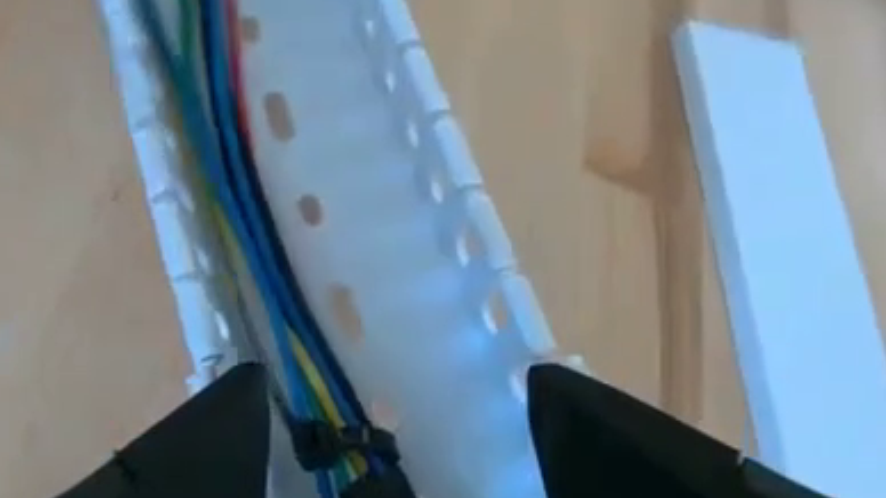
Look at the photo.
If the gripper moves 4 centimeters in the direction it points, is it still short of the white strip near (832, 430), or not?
yep
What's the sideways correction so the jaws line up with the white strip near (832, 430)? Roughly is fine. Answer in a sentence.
The arm's lateral step to align the jaws with the white strip near (832, 430) is 13 centimeters right.
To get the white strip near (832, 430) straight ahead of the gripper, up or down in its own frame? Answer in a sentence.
In the gripper frame, the vertical direction toward the white strip near (832, 430) is down.
